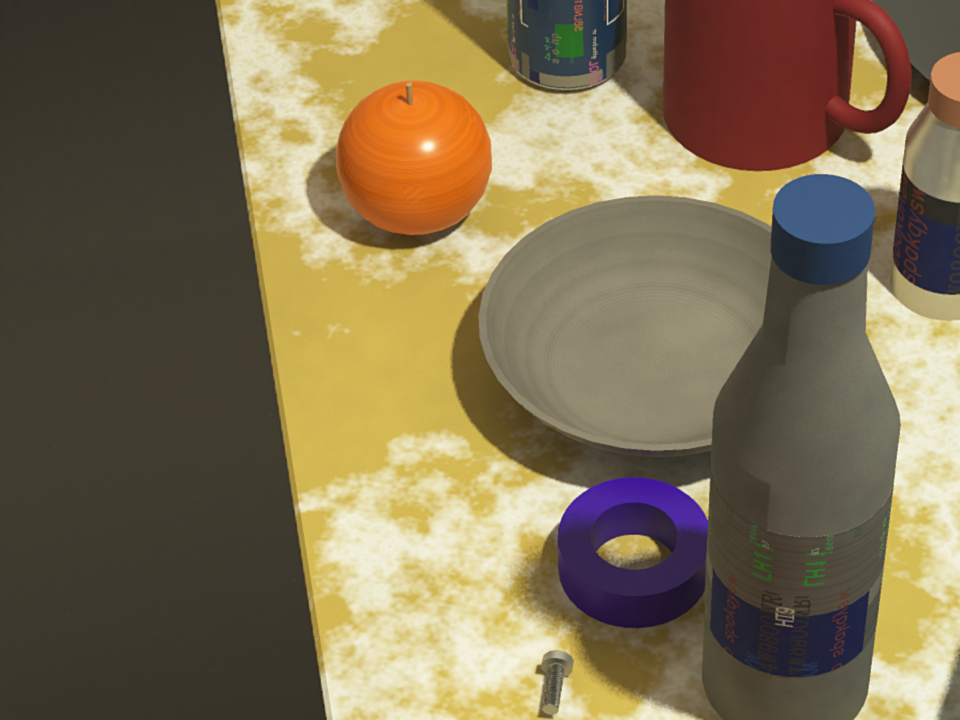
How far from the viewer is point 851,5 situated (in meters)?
1.060

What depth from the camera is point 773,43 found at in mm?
1069

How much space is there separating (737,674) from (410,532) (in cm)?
15.2

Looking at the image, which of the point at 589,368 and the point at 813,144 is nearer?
the point at 589,368

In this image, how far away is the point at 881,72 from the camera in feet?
3.811

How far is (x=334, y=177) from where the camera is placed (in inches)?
44.38

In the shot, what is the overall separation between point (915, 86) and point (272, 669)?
87.4cm

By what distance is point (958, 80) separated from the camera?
0.989 meters

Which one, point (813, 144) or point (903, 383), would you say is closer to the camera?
point (903, 383)

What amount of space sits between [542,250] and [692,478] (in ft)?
0.386

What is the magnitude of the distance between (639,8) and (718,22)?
5.31 inches

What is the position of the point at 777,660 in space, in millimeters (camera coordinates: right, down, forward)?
(101, 102, 882)

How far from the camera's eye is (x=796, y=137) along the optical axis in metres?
1.109

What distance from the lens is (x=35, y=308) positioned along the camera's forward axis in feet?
7.025

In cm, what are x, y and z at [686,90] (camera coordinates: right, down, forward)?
(8.8, -11.5, 110.8)

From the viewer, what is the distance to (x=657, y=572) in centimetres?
94.8

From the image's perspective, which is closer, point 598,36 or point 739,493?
point 739,493
